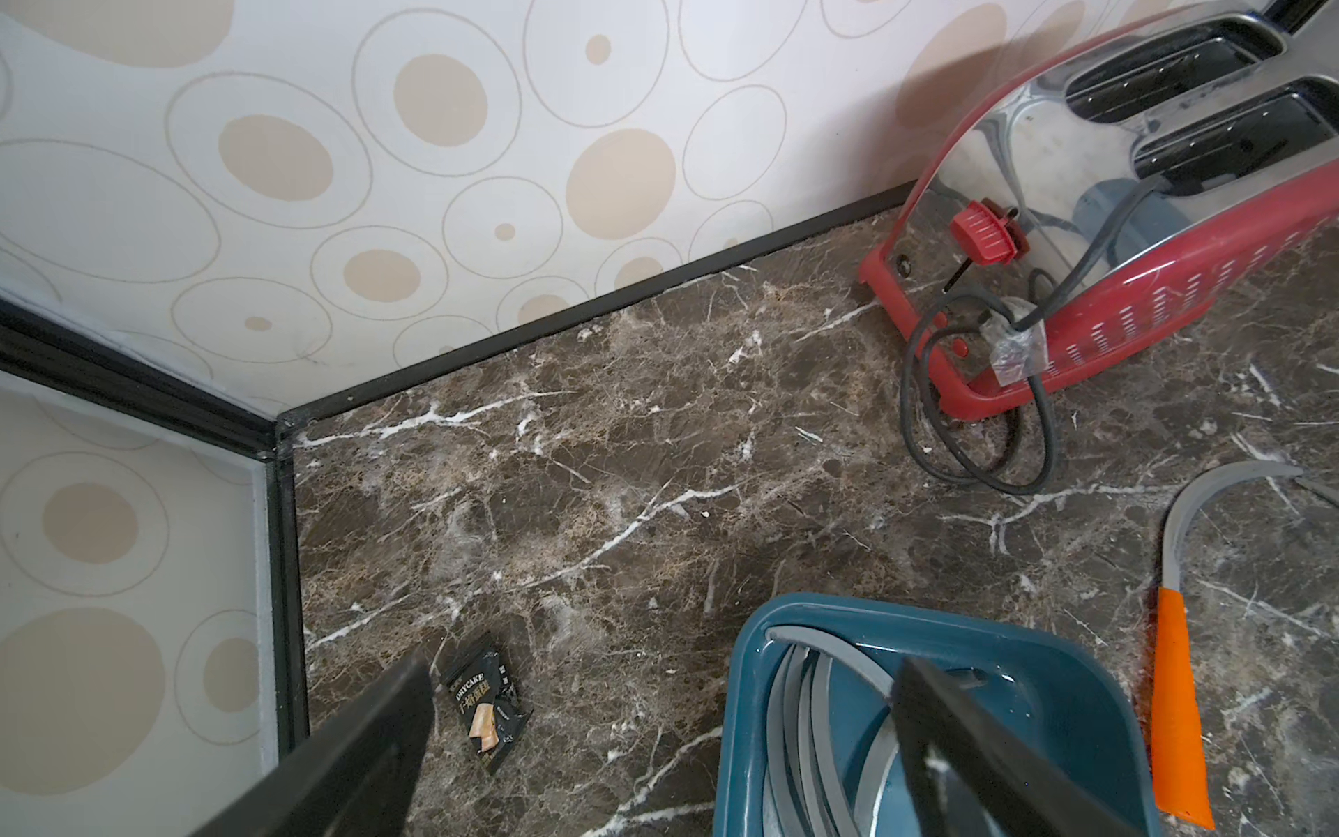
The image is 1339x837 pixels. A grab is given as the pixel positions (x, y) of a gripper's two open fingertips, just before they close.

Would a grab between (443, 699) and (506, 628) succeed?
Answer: Yes

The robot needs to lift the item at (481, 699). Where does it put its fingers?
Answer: [[455, 727], [526, 670]]

